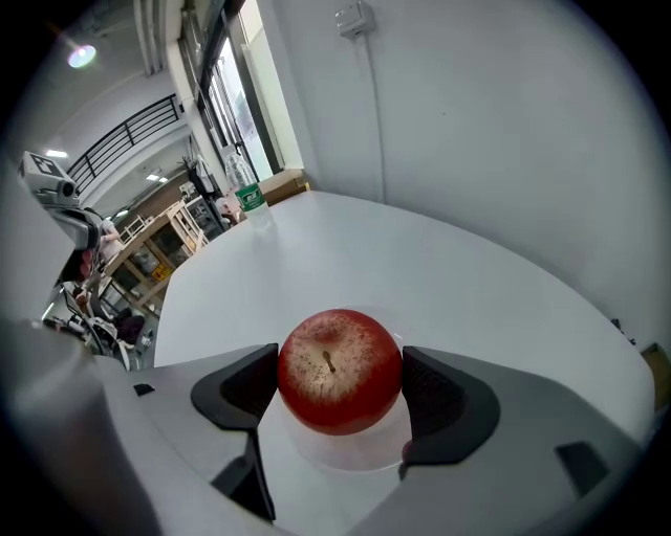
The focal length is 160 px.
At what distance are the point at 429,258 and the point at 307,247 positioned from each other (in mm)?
201

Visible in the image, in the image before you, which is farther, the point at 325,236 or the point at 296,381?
the point at 325,236

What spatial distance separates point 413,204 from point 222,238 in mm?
583

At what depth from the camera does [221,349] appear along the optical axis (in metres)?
0.17

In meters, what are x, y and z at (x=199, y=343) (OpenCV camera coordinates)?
(-0.207, 0.116, 0.182)

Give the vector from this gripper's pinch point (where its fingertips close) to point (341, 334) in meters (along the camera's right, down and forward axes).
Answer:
(0.009, -0.020, -0.031)

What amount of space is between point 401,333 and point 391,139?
43.6 centimetres

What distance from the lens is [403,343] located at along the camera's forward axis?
13.6 centimetres

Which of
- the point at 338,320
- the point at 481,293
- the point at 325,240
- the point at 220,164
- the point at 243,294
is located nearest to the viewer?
the point at 338,320

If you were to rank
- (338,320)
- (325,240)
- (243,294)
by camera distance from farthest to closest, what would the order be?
(325,240) > (243,294) > (338,320)

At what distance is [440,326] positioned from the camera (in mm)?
137

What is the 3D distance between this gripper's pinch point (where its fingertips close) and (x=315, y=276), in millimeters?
129

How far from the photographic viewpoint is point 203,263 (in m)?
0.35

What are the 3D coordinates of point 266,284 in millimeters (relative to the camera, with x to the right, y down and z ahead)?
(-111, 26, 240)

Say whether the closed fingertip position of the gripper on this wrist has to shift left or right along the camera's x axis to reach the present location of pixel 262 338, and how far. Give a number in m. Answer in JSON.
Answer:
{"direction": "left", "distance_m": 0.082}

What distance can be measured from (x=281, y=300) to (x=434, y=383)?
0.646 feet

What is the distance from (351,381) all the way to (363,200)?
0.39 m

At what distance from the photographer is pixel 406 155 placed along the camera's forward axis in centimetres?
32.7

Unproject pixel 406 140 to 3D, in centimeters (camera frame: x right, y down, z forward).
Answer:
(16.7, -30.5, 30.1)

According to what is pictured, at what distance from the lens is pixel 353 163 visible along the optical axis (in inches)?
17.76

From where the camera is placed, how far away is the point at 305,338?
7.7 centimetres

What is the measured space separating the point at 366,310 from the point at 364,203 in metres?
0.28

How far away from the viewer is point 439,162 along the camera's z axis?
0.28 metres

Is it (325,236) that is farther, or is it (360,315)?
(325,236)

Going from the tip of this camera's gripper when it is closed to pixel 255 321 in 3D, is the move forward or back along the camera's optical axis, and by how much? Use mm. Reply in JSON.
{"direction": "forward", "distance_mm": 86}

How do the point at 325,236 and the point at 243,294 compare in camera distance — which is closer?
the point at 243,294

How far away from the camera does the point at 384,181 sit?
42.2 centimetres
